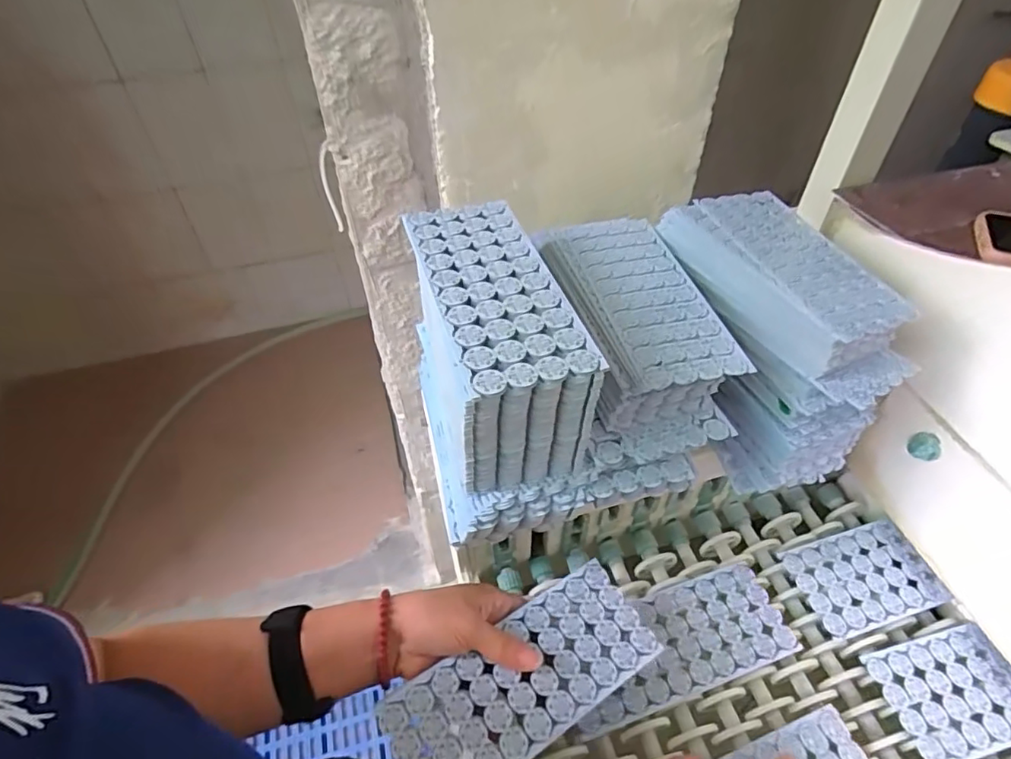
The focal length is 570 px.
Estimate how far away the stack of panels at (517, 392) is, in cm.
42.4
